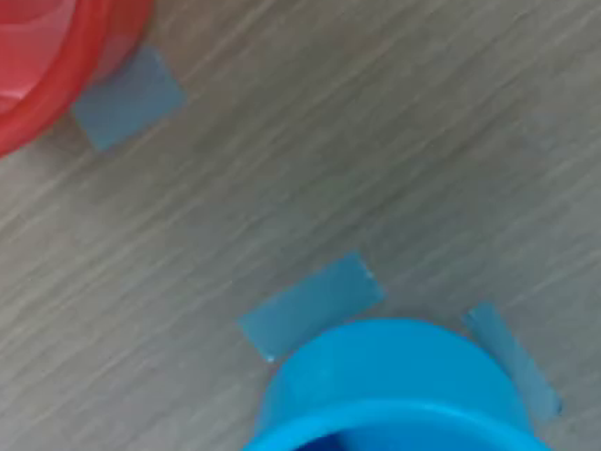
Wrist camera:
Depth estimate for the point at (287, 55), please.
Roughly 24.2cm.
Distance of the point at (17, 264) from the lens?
Roughly 26.6cm.
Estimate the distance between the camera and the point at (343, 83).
Roughly 24.3cm.
